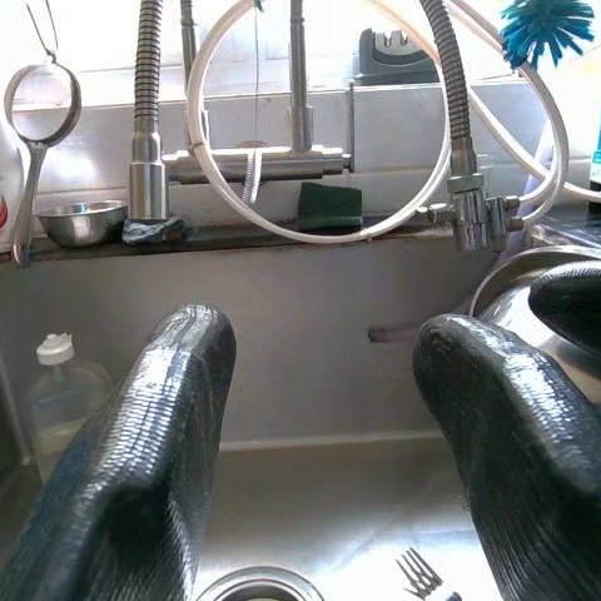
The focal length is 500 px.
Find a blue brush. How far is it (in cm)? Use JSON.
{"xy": [540, 24], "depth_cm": 33.1}
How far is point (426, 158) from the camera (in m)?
0.51
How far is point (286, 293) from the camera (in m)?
0.48
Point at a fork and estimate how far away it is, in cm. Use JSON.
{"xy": [423, 581], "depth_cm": 37.9}
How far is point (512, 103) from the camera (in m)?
0.49
